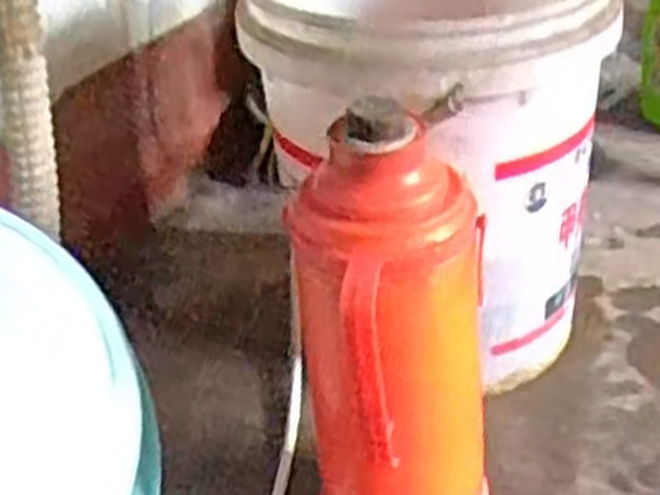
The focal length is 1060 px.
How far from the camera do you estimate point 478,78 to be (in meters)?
0.745

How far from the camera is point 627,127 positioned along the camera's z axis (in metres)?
1.275

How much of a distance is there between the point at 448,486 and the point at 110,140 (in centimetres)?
57.9

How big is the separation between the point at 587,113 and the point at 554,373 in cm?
25.1

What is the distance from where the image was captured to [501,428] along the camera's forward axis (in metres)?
0.898

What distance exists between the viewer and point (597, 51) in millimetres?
797

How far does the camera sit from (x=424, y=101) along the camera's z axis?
0.766m

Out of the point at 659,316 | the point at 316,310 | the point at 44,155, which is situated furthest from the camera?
the point at 659,316

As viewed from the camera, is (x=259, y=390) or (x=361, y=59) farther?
(x=259, y=390)

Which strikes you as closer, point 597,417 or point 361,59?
point 361,59

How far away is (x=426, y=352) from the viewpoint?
0.699 meters

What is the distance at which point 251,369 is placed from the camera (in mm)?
991

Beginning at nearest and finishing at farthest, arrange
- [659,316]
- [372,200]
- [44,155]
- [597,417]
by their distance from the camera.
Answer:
[372,200]
[44,155]
[597,417]
[659,316]

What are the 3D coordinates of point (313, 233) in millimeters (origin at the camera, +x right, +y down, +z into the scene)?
(-10, -8, 658)

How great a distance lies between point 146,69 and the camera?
1.174 meters

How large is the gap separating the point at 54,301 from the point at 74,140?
43.9 cm

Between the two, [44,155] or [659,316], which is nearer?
[44,155]

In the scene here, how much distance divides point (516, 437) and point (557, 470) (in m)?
0.048

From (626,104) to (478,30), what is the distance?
63.2 cm

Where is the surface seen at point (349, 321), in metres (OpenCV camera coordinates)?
(0.012, 0.045, 0.647)

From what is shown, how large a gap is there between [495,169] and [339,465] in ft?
0.818

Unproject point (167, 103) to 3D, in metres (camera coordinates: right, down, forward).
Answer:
(-0.181, -0.162, 1.214)

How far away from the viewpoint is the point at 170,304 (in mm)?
1060
